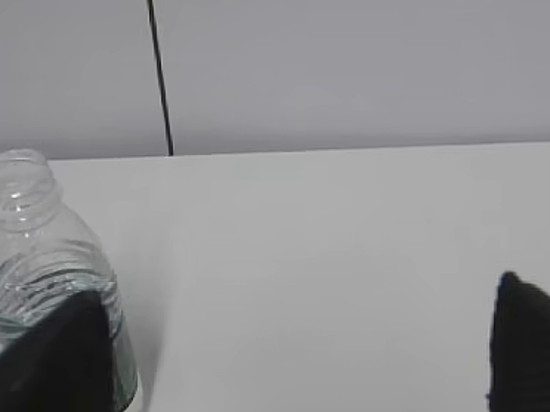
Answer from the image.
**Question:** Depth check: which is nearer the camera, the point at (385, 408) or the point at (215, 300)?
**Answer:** point at (385, 408)

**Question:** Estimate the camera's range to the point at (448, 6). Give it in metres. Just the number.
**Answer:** 0.568

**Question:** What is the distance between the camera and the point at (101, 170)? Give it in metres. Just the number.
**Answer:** 0.608

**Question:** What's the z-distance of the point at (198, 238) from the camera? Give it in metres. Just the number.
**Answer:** 0.540

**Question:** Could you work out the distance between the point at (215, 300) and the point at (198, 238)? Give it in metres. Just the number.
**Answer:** 0.066

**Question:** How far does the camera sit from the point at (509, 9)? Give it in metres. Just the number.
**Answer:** 0.571

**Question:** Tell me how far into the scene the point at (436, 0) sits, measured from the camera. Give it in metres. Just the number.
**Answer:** 0.565

